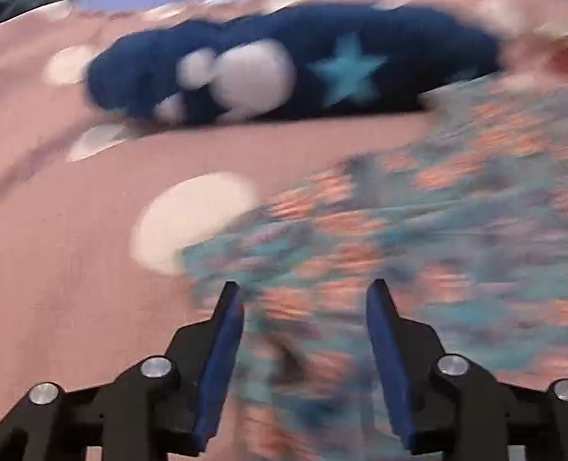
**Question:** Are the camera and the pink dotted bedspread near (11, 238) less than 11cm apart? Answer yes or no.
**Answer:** No.

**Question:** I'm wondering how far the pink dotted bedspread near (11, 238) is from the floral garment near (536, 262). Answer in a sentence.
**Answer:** In the real scene, the floral garment near (536, 262) and the pink dotted bedspread near (11, 238) are separated by 33.3cm, point to point.

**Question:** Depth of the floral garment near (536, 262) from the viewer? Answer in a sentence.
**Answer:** The image puts the floral garment near (536, 262) at a depth of 16.2cm.

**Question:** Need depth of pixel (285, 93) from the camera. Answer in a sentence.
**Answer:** The distance between the lens and pixel (285, 93) is 30.4cm.

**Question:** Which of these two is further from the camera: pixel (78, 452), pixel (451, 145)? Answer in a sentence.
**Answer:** In this photo, of pixel (78, 452) and pixel (451, 145), the more distant one is pixel (451, 145).

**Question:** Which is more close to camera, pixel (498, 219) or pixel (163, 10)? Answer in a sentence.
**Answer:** For pixel (498, 219) versus pixel (163, 10), closer to the camera is pixel (498, 219).

